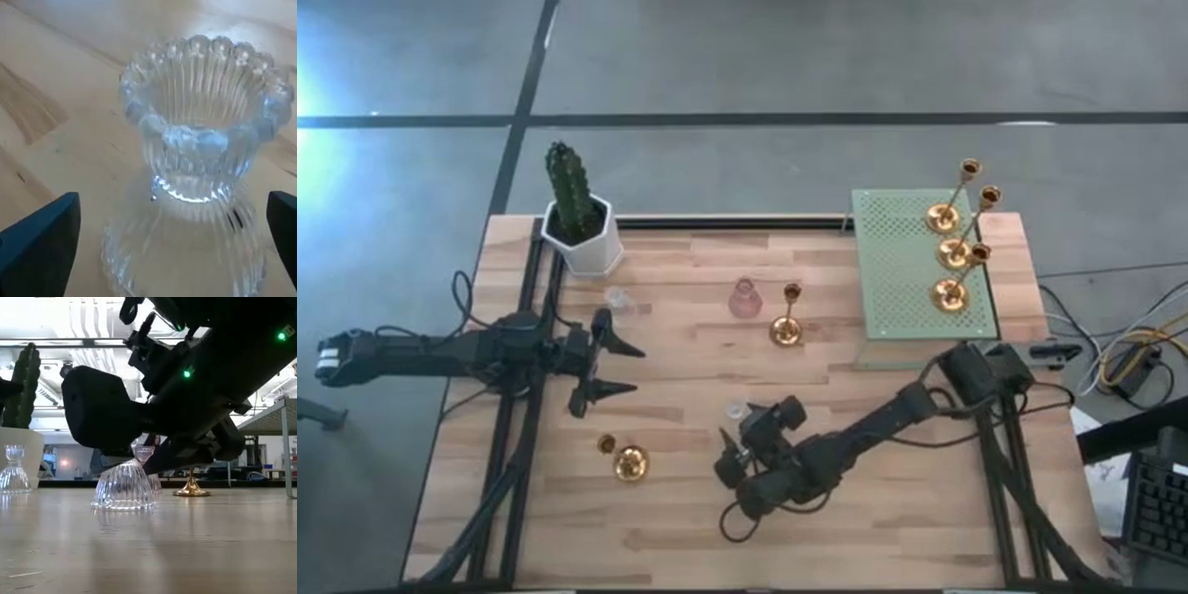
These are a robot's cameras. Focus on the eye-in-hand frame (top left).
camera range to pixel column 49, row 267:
8 centimetres
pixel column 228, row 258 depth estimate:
13 centimetres
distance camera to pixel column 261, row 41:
24 centimetres
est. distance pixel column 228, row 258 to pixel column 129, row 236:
4 centimetres
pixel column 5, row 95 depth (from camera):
21 centimetres
